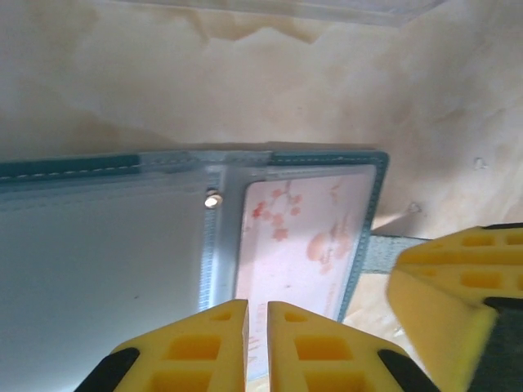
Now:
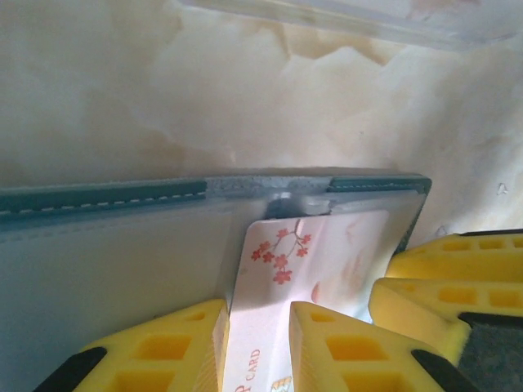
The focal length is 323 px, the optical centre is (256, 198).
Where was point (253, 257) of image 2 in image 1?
moved
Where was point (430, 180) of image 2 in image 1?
[386, 155]
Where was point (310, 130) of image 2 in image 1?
[242, 106]
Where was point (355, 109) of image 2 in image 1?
[287, 85]
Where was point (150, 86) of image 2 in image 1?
[76, 72]
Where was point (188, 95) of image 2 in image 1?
[113, 78]
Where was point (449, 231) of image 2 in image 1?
[424, 208]
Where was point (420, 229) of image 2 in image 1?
[388, 205]
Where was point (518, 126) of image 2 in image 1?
[484, 99]
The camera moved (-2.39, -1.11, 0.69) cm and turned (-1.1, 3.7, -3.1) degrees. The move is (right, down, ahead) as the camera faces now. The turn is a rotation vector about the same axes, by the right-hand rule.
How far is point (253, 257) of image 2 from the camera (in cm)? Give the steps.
In image 1: it moved, so can't triangulate
Depth ≈ 9.1 cm
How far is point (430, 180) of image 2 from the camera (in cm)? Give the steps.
In image 1: (386, 155)
Lens distortion: small
With the camera's turn undone = (386, 155) rotated by (1.1, -3.7, 3.1) degrees = (365, 156)
Shift in x = 365 − 430 = -65 px
Pixels from centre = 365 − 256 = 109 px
Depth = (focal length × move right − pixels from centre × move ahead) / shift = (323 × (-2.39) − 109 × 0.69) / (-65) = (-771.97 − 75.21) / (-65) = -847.18 / (-65) = 13.0 cm
